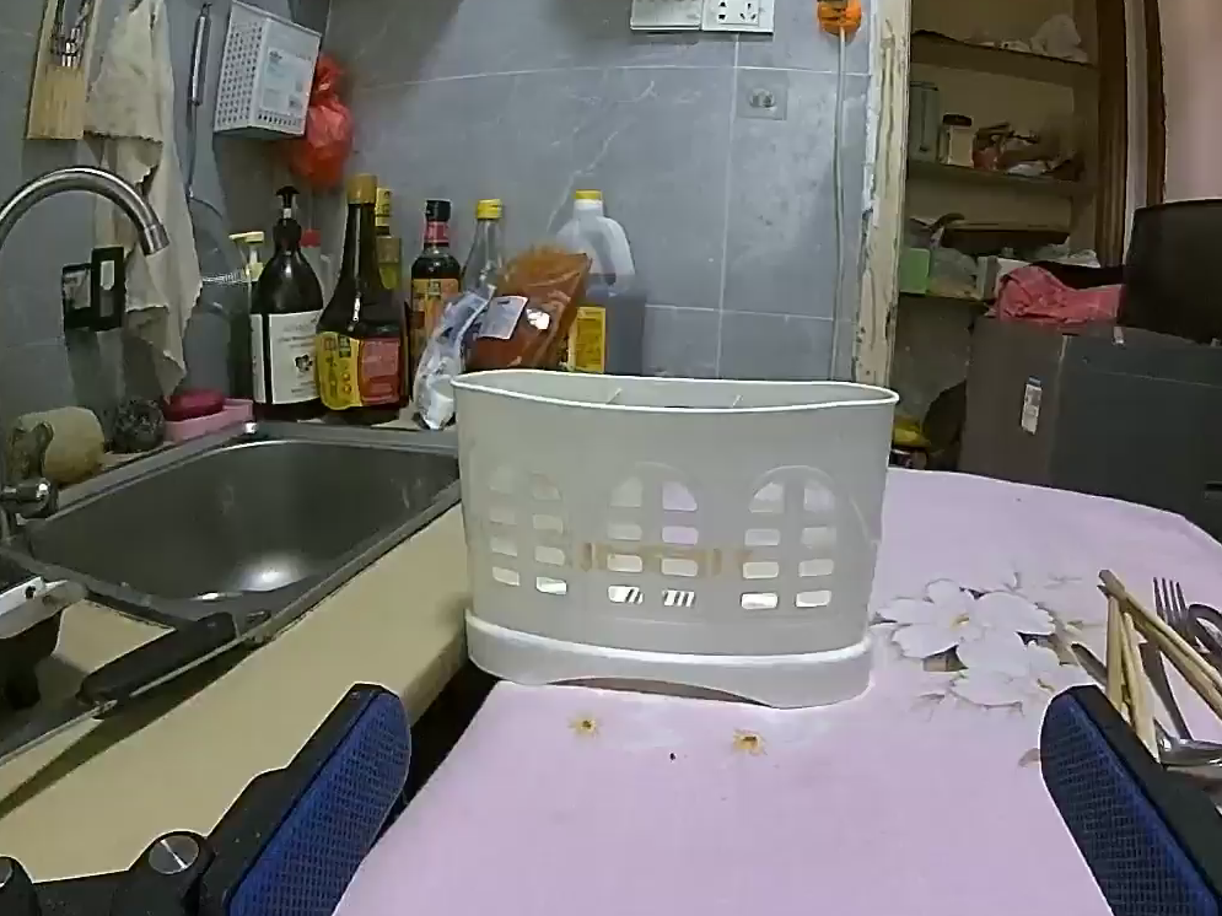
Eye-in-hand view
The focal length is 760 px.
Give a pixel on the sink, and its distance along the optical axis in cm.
column 248, row 510, 66.6 centimetres
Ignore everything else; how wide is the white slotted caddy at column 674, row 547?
Probably around 17.8 centimetres.
